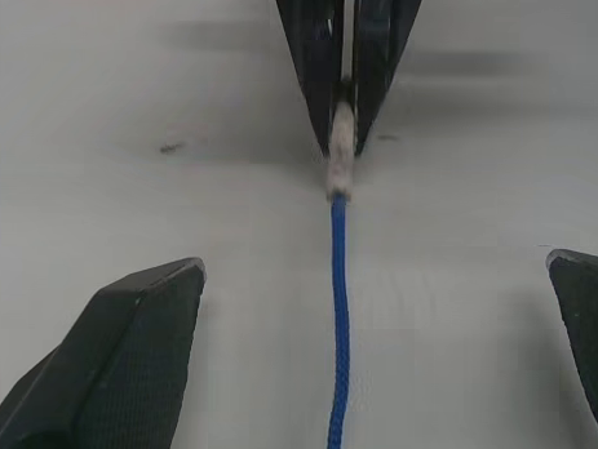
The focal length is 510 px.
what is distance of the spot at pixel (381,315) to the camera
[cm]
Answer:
11.5 centimeters
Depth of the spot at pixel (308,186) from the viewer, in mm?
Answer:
139 millimeters
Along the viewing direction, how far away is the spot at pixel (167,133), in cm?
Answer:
16.2 centimeters
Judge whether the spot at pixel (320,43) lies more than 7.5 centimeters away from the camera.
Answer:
yes
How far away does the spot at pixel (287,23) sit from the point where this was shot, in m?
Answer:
0.124 meters
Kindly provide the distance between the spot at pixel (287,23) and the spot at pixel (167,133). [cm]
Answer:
5.8 centimeters
